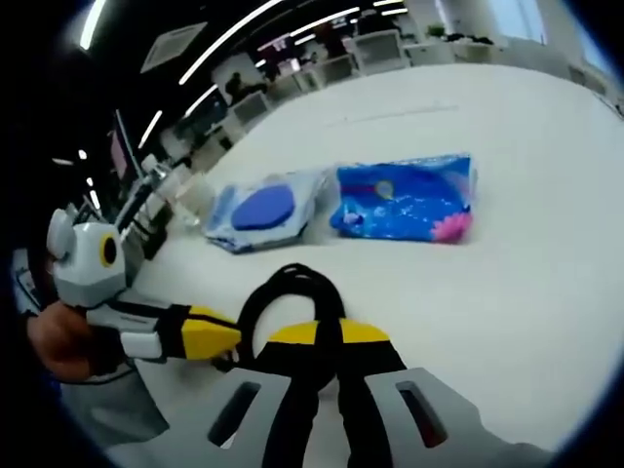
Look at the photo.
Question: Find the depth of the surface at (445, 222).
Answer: Approximately 143 millimetres.

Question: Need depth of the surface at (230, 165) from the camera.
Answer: Depth: 541 millimetres.

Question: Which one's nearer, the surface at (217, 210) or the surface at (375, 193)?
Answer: Looks like the surface at (375, 193).

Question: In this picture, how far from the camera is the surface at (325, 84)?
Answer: Close to 2107 millimetres.

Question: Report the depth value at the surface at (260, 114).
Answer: I'd say 2128 millimetres.

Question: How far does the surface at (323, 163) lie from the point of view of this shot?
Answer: Estimated at 298 millimetres.

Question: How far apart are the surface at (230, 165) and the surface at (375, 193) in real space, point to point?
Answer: Just about 498 millimetres.

